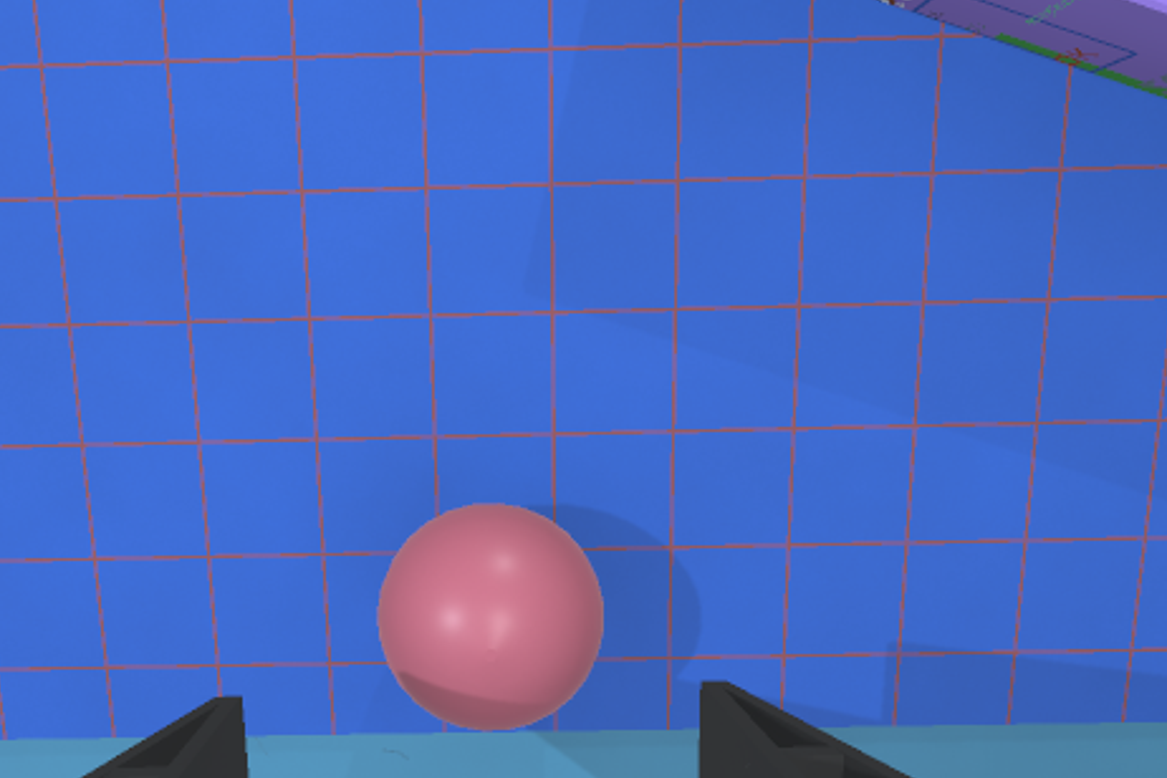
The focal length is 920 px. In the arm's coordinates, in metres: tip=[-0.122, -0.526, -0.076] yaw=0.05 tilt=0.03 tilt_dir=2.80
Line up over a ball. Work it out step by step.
Ball: pixel (491, 617)
Going straight down, the gripper lands at: (475, 688)
Offset right in the image ≈ 0.004 m
Offset up in the image ≈ 0.013 m
Image right, in the arm's axes = (cos(yaw), sin(yaw)) = (cos(0.05), sin(0.05)) = (0.999, 0.050)
Image up, in the arm's axes = (-sin(yaw), cos(yaw)) = (-0.050, 0.999)
Move = offset right × image right + offset up × image up = 0.004 × (0.999, 0.050) + 0.013 × (-0.050, 0.999) = (0.003, 0.013) m
New position = tip + move = (-0.122, -0.526) + (0.003, 0.013) = (-0.119, -0.513) m
Length of the move = √(0.003² + 0.013²) = 0.013 m
Lined up before the move (within 0.02 m)? 0.013 < 0.02, so yes
